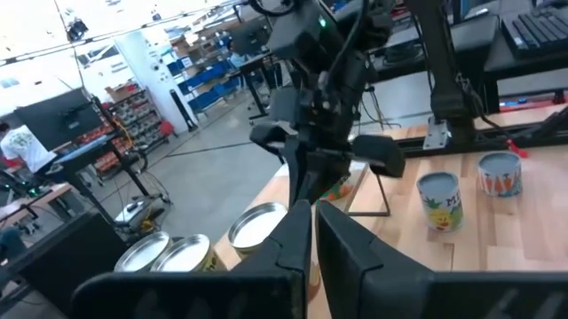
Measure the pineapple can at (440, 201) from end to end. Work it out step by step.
Physical size ~ 10.2 cm
Edge pixels: (436, 173), (445, 231)
Size in the image = sqrt((445 - 436)**2 + (231 - 173)**2) = 59 px
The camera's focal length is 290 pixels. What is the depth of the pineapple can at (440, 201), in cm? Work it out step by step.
Distance from the camera = focal length * physical size / size in the image = 290 * 10.2 / 59 = 50.1 cm
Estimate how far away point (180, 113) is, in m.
5.846
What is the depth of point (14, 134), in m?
2.609
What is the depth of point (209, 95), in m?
6.030
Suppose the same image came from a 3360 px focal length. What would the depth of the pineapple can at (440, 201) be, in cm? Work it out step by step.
Distance from the camera = focal length * physical size / size in the image = 3360 * 10.2 / 59 = 580.9 cm
